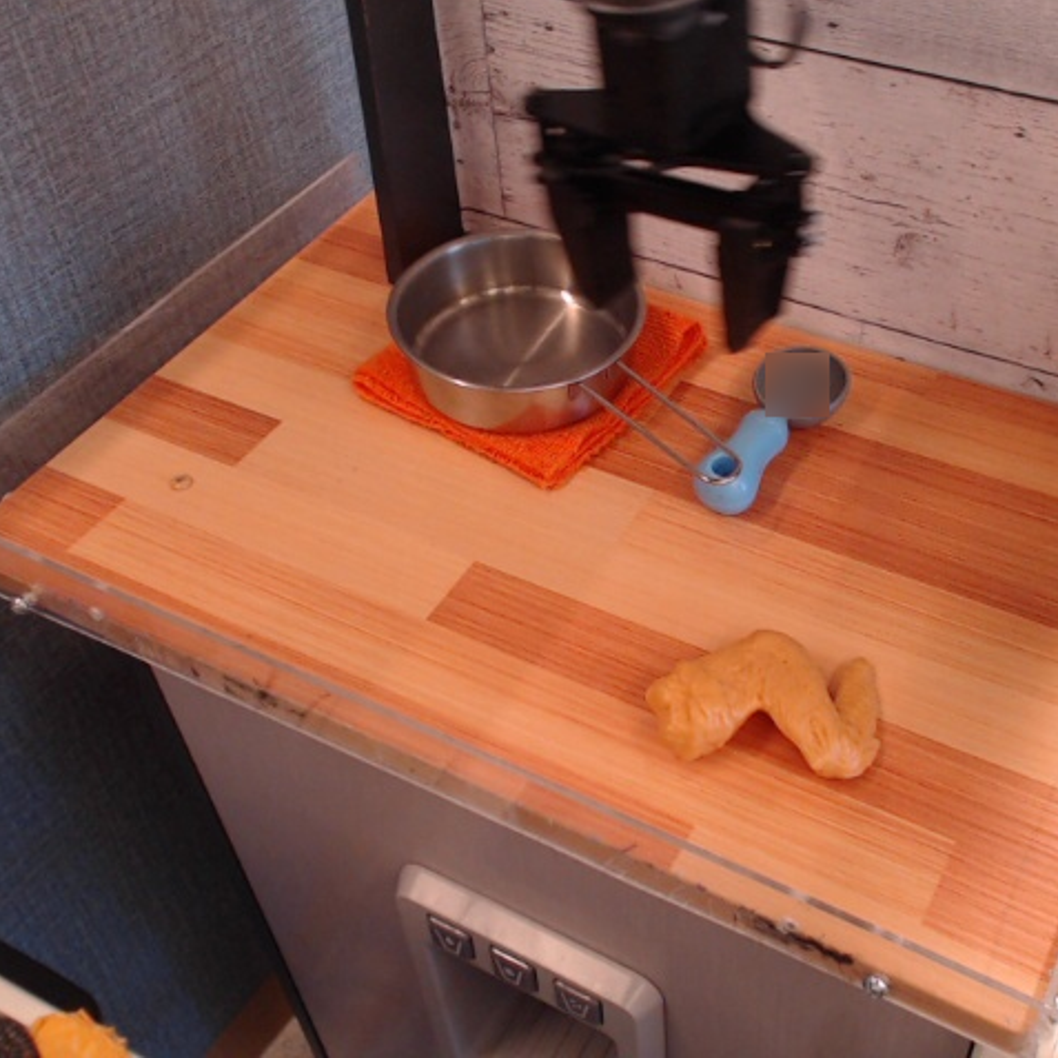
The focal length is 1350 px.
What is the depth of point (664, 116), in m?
0.40
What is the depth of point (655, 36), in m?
0.38
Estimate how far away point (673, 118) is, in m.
0.40
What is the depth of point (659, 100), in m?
0.39
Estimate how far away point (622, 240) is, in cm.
46.7
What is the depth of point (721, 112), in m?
0.41
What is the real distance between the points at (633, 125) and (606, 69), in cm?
1.8
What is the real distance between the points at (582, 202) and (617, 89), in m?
0.05
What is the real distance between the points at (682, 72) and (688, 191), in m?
0.04
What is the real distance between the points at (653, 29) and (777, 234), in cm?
7.1
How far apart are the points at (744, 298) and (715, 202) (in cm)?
3.0
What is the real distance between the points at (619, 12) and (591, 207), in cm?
8.2
